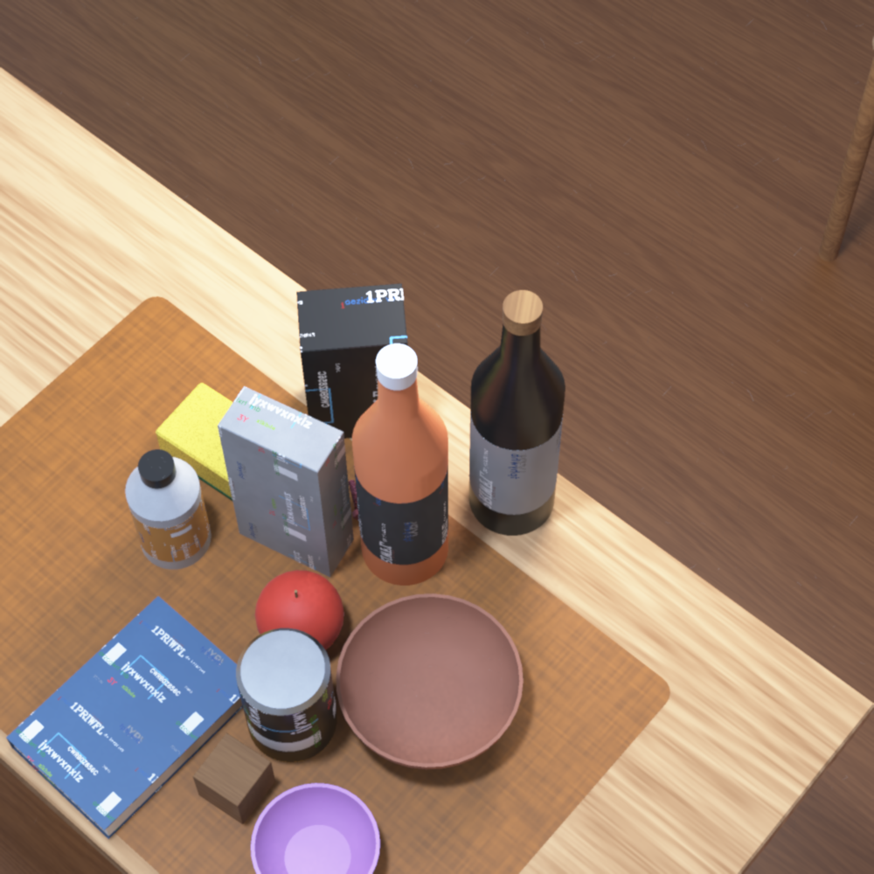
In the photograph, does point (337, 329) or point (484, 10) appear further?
point (484, 10)

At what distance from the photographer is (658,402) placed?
2.652 meters

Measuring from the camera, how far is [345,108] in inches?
114.90

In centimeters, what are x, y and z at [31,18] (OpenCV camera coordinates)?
(-63.7, -65.8, 301.4)

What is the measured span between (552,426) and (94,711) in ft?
1.452

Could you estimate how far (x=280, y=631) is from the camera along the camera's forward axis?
151.2cm

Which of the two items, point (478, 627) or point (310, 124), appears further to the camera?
point (310, 124)

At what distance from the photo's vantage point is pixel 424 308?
2733 millimetres

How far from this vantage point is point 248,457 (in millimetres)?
1538

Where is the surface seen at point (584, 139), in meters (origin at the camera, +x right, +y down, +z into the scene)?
(0.222, -0.448, 2.886)

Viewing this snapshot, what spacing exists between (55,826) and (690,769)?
1054 mm

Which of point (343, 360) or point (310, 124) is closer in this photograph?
point (343, 360)

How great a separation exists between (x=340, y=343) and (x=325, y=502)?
0.462 ft

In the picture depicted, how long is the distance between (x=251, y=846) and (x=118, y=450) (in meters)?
0.405

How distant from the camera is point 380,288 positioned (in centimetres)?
162.9

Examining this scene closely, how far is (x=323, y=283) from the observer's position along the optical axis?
275.6cm

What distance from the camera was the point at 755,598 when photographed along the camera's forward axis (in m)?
2.500
